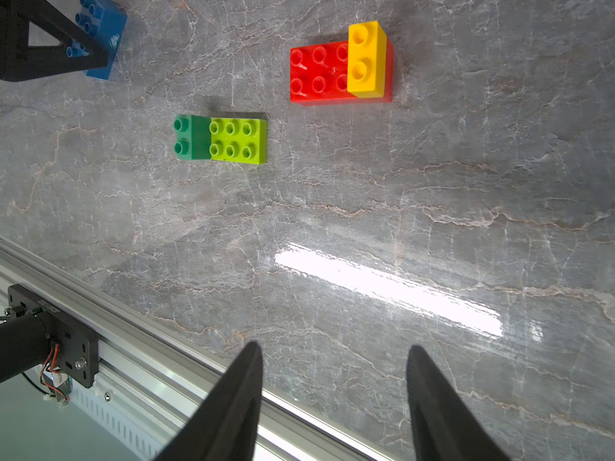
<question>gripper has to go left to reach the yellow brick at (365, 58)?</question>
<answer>Nope.</answer>
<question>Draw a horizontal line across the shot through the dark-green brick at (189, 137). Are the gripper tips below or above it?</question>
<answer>Below.</answer>
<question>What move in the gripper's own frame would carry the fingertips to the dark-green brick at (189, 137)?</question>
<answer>Left: 10.8cm, then up: 2.8cm, then forward: 14.9cm.</answer>
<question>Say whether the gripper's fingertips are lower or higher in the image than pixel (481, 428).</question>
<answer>Higher.</answer>
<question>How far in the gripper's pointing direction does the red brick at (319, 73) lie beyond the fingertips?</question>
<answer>13.1cm.</answer>
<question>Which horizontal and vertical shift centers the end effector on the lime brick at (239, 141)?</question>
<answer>Left: 7.2cm, then up: 2.5cm.</answer>
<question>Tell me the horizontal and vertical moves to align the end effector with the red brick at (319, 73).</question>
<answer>Left: 0.9cm, then up: 7.2cm.</answer>
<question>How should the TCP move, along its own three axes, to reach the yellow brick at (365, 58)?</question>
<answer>Right: 1.7cm, then up: 8.1cm, then forward: 10.0cm.</answer>
